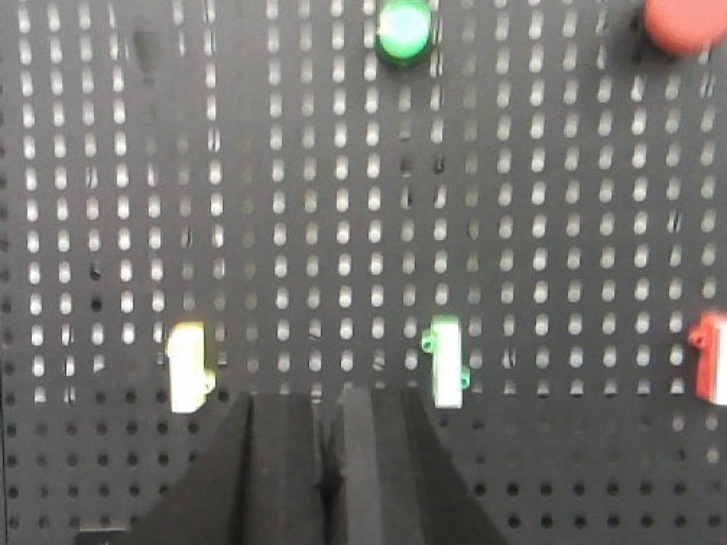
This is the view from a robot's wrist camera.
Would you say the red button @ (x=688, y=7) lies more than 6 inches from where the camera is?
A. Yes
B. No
A
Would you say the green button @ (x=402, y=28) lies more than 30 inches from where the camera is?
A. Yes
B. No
B
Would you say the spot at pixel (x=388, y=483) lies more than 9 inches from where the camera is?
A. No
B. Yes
A
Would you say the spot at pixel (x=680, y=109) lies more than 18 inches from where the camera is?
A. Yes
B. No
B
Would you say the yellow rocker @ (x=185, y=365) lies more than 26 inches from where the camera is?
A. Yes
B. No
B
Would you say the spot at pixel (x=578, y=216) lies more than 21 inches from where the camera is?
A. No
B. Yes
A
